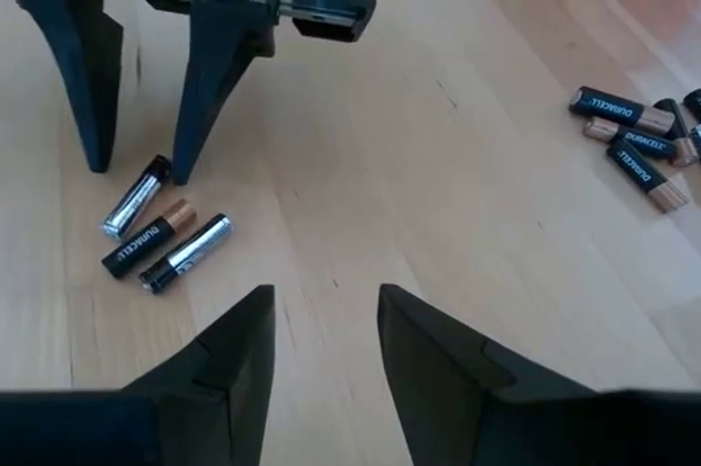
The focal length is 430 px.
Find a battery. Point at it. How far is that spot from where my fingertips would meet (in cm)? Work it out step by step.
Where the fingertips would meet: pixel (331, 309), depth ≈ 10.9 cm
Battery: pixel (121, 220), depth ≈ 17.8 cm
Ahead = object depth − fingertip depth = 17.8 − 10.9 = 6.9 cm
Right of the fingertips ≈ -8.1 cm
Down from the fingertips ≈ -2.5 cm
Straight-line distance = √(ahead² + right² + down²) = √(6.9² + (-8.1)² + (-2.5)²) = 10.9 cm
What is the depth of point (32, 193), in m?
0.190
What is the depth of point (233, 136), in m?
0.214
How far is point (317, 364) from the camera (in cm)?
16.7
